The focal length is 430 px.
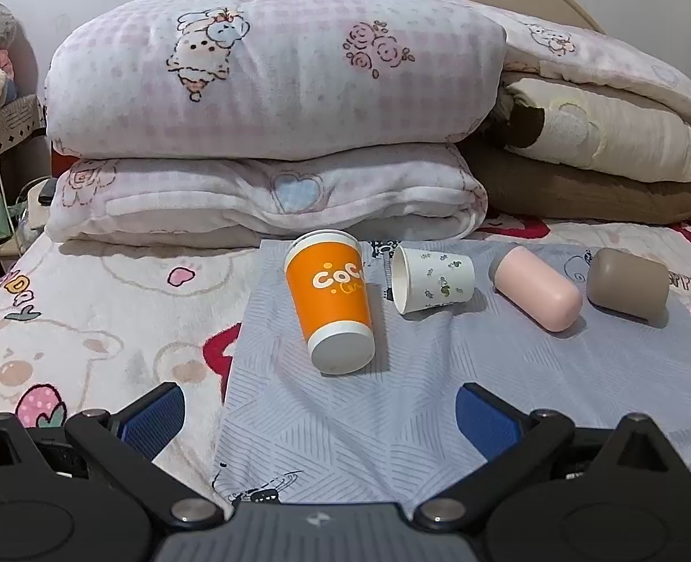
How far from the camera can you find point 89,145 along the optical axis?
46.0 cm

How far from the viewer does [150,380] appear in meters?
0.368

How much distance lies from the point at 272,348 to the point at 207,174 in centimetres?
25.4

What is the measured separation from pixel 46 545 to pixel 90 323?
466 mm

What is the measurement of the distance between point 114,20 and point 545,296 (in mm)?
655

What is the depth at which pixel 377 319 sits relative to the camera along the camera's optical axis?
1.503ft

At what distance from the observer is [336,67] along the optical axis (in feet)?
1.496

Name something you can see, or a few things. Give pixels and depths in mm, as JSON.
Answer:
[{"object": "small white paper cup", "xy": [432, 286], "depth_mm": 435}, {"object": "brown cup", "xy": [626, 286], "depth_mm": 442}, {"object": "pink cup", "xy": [535, 289], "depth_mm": 440}, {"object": "orange cup", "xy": [332, 299], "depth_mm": 382}]

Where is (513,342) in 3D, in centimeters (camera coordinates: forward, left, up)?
(43.2, -18.2, -6.5)

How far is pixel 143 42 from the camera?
427 millimetres

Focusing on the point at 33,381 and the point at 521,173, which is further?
the point at 521,173

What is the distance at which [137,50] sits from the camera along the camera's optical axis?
0.422 m

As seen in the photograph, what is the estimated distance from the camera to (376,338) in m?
0.433

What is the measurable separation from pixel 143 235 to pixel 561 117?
2.209 ft

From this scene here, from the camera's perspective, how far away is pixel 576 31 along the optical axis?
2.126ft

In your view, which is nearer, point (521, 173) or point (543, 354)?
point (543, 354)

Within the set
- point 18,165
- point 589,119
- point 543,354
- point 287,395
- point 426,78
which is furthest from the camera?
point 18,165

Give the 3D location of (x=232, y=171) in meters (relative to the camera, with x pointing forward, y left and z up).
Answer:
(0.536, 0.148, 0.146)
